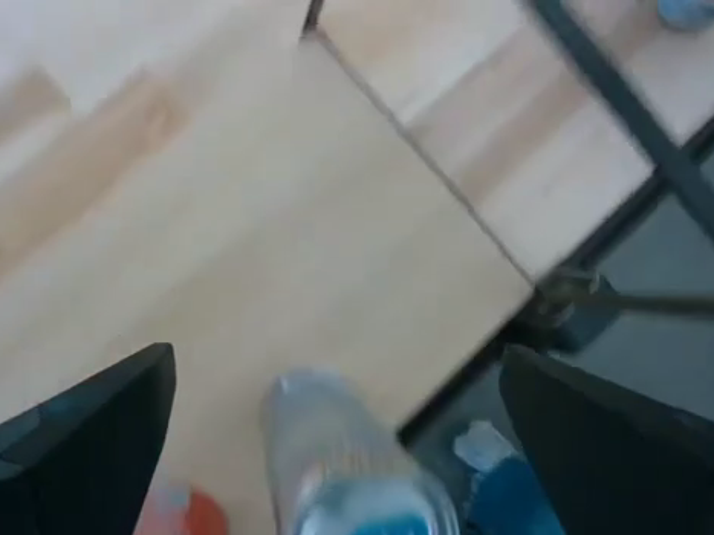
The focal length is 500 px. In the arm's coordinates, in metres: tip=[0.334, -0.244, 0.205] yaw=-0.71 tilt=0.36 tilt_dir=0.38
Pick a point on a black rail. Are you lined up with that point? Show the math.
Black rail: pixel (658, 145)
Where the gripper would land: (263, 307)
Gap right in the picture ≈ 0.107 m
Gap up in the picture ≈ 0.059 m
Picture right, in the arm's axes = (cos(yaw), sin(yaw)) = (cos(-0.71), sin(-0.71)) = (0.758, -0.652)
Picture up, in the arm's axes = (-sin(yaw), cos(yaw)) = (0.652, 0.758)
Move = gap right × picture right + gap up × picture up = 0.107 × (0.758, -0.652) + 0.059 × (0.652, 0.758) = (0.120, -0.025) m
Target = tip + move = (0.334, -0.244) + (0.120, -0.025) = (0.454, -0.269) m
Distance to move = √(0.120² + (-0.025)²) = 0.123 m
Lined up (within 0.02 m)? 0.123 ≥ 0.02, so no
